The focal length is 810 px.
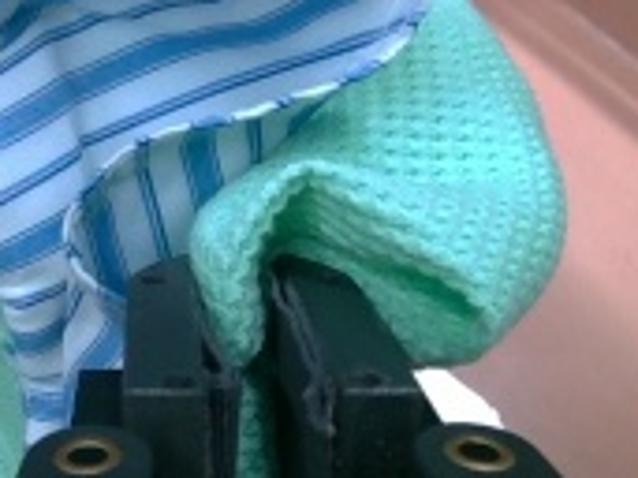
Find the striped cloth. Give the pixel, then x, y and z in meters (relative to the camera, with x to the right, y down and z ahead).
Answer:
(162, 28), at (-0.017, -0.022, 0.086)

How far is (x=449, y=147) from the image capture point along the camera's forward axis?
8.8 cm

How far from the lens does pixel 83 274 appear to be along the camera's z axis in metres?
0.09

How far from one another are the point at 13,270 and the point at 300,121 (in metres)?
0.04

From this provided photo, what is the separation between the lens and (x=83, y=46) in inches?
3.41

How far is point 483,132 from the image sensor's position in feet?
0.29

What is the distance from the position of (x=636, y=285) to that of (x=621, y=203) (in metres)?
0.03

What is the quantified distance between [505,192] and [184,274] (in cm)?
3.4

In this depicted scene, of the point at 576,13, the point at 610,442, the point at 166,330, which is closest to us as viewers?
the point at 166,330

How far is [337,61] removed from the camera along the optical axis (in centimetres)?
8.5

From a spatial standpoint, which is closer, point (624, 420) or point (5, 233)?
point (5, 233)

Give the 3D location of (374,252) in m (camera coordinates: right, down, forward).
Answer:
(0.005, 0.001, 0.085)

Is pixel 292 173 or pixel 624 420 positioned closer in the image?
pixel 292 173

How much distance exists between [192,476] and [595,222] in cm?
19.5

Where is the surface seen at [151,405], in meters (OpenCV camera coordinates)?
(-0.015, 0.015, 0.070)

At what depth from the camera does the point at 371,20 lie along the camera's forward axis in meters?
0.08

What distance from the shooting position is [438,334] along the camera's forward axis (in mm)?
86

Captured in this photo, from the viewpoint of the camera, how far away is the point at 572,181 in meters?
0.25
